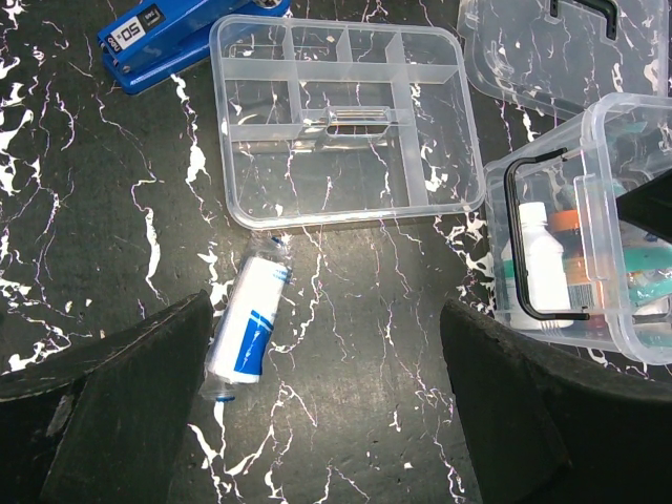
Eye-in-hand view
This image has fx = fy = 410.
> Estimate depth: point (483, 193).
33.6 cm.
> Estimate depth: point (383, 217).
30.8 cm.
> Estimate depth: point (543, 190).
29.0 cm.
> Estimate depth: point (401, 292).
32.8 cm.
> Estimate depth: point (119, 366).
8.6 cm.
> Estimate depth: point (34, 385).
6.9 cm.
